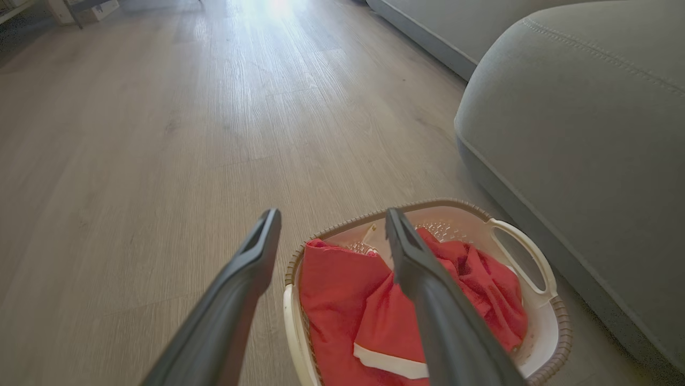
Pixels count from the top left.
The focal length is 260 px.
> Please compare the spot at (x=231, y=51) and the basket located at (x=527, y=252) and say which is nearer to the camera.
the basket located at (x=527, y=252)
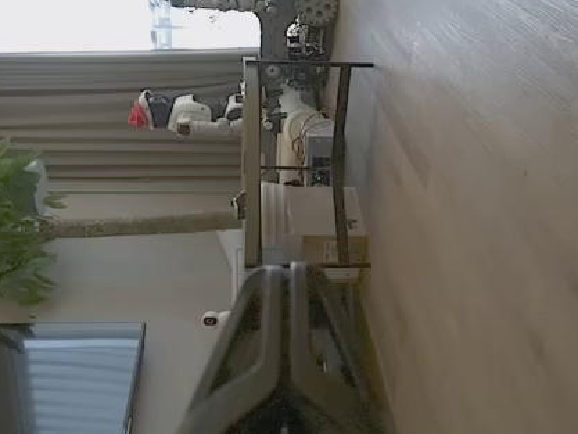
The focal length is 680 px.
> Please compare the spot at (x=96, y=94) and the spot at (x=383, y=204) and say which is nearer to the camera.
the spot at (x=383, y=204)
